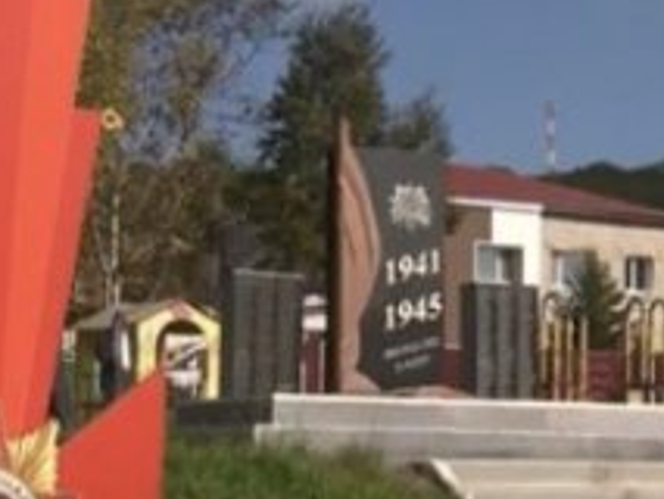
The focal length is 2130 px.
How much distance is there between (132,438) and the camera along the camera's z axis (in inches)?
286

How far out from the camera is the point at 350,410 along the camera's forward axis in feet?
50.9

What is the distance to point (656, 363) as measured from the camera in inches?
1216

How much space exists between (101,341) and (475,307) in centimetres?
981

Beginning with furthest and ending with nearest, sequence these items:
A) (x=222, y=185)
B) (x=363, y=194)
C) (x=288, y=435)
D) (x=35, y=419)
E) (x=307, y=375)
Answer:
(x=222, y=185) → (x=307, y=375) → (x=363, y=194) → (x=288, y=435) → (x=35, y=419)

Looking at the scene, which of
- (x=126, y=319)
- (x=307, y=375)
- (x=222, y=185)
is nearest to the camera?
(x=307, y=375)

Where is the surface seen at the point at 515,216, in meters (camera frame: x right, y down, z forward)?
(5.06, -0.90, 58.76)

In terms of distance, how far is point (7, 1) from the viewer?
22.9 ft

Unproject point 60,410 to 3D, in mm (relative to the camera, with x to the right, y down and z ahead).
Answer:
(-2108, 1248, 16574)

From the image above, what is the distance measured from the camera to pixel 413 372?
20217 mm

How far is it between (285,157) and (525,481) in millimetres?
36191

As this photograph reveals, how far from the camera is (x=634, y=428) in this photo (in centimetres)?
1711

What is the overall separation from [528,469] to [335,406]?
1506 mm

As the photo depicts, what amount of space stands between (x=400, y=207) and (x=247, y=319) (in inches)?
81.8

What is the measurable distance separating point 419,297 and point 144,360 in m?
14.5

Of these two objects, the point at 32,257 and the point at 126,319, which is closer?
the point at 32,257

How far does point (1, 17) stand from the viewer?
6.96 m

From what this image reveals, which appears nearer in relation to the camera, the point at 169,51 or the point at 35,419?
the point at 35,419

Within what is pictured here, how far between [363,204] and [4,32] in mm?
13117

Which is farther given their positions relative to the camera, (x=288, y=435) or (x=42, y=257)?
(x=288, y=435)

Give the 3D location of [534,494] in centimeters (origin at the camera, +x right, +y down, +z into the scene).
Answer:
(136, 164, 1431)

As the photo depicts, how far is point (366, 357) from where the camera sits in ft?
65.4

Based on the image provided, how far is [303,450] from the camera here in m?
13.3
